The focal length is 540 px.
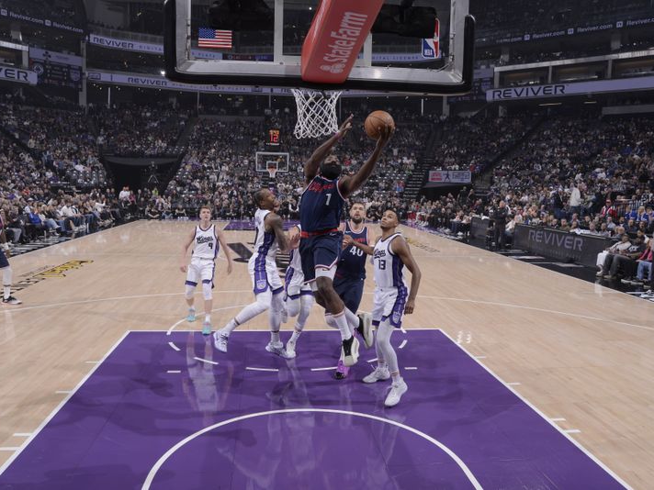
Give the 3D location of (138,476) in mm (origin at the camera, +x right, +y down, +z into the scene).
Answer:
(-1256, 1544, 3605)

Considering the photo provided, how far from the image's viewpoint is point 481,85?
37731 mm

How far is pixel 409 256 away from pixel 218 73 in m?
2.52

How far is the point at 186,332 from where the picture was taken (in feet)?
23.9

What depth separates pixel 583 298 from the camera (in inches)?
398

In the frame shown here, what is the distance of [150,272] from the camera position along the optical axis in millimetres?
12387

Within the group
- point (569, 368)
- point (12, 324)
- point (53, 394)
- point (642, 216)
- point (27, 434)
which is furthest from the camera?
point (642, 216)

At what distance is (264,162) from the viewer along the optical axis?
29.1 metres

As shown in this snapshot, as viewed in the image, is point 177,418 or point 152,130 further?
point 152,130

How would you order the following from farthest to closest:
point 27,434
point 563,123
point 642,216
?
1. point 563,123
2. point 642,216
3. point 27,434

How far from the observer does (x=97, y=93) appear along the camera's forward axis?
39.6 meters

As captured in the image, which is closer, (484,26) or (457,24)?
(457,24)

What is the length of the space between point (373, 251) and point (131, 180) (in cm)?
3096

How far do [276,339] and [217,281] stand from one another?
5435 millimetres

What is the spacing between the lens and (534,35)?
34.8 m

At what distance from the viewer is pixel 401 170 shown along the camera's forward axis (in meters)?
34.2

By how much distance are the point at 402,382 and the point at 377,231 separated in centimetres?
1620

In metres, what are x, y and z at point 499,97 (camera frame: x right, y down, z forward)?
(10.71, -9.16, 33.82)

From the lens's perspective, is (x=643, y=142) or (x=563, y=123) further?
(x=563, y=123)

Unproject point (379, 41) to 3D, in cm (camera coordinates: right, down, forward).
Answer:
(55, -211, 564)

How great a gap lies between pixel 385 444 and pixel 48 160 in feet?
99.6

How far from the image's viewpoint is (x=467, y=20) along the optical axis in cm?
553

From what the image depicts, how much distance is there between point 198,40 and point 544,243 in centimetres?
1361
